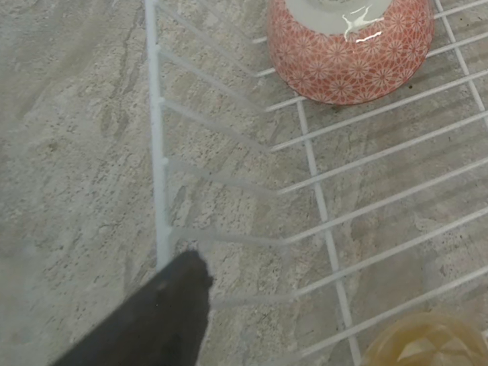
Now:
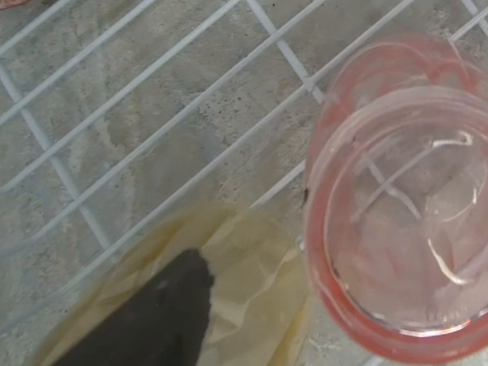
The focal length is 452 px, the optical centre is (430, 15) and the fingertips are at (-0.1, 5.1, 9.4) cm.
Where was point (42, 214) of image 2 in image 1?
[277, 278]
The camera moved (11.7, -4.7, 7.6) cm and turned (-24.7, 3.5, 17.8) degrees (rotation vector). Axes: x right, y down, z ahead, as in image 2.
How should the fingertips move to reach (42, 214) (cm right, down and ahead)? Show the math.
Same point in image 1: (277, 278)
Lens distortion: small
With the camera's turn undone = (277, 278) rotated by (24.7, -3.5, -17.8) degrees = (320, 95)
Shift in x = 320 - 42 = 278 px
Pixels from centre = 320 - 430 = -110 px
Depth = (focal length * move right - pixels from centre * move ahead) / shift = (452 * 11.7 - (-110) * 7.6) / 278 = (5288.4 - (-836)) / 278 = 6124.4 / 278 = 22.0 cm
Right of the camera ~ -18.9 cm
Down from the camera ~ 9.1 cm
From the fingertips = (right, down, depth) - fingertips = (-18.9, 9.1, 22.0) - (-0.1, 5.1, 9.4) = (-18.8, 4.0, 12.6) cm
Is that point where the fingertips would close? no
